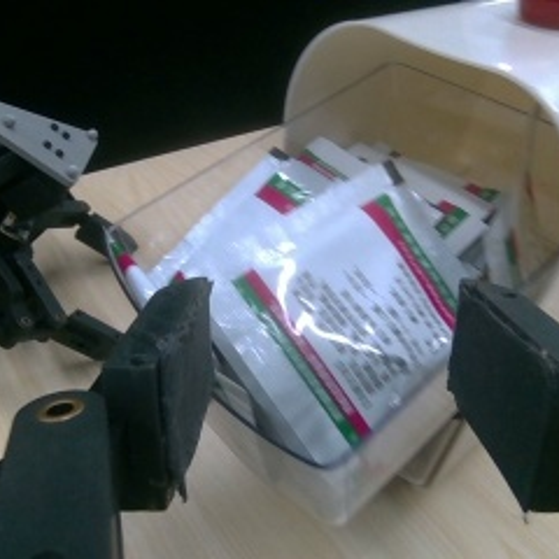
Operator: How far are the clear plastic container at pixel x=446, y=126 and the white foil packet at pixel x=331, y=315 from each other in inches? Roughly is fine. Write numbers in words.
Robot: five inches
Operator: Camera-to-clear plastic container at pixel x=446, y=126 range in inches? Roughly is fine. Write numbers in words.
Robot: nine inches
